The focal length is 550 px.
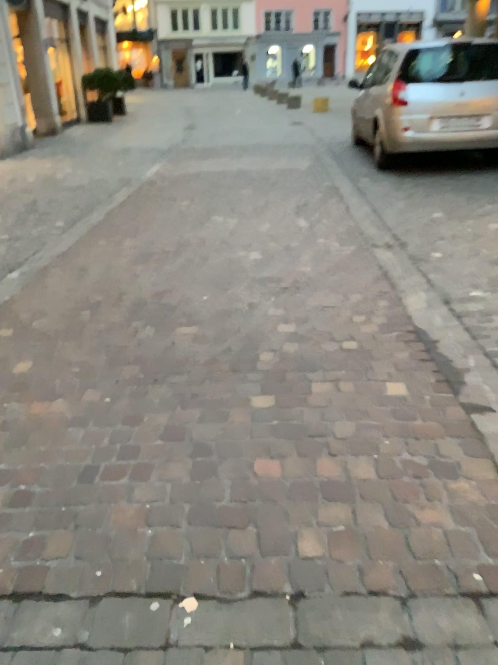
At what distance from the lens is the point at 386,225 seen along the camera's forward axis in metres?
4.84

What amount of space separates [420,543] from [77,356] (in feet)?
6.38

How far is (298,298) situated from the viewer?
3.48 m

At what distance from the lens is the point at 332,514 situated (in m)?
1.75

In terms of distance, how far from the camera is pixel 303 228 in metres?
4.80

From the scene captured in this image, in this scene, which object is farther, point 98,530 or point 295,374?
point 295,374

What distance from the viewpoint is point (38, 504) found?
6.11ft

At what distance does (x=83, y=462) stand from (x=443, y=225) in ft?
12.6

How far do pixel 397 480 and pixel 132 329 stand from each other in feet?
5.87

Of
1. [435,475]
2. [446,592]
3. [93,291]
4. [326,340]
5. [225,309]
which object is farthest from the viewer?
[93,291]

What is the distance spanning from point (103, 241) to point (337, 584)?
3.90 meters

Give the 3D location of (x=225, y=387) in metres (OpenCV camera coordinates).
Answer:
(-0.10, 0.28, 2.51)

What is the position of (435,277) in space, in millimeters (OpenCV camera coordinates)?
(1279, -321, 3752)

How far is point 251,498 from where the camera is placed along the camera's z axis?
6.01 feet

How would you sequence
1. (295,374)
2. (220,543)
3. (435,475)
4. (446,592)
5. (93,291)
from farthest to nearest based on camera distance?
(93,291) > (295,374) > (435,475) > (220,543) > (446,592)

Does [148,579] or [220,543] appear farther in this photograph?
[220,543]

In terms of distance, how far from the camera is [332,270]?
397 centimetres

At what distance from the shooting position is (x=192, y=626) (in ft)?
4.64

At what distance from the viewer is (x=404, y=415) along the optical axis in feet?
7.43

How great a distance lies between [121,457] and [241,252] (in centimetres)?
255

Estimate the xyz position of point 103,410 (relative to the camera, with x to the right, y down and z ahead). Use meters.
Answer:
(-0.62, 0.37, 2.38)

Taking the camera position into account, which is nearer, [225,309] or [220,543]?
[220,543]

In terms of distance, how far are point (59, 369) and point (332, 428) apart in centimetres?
142
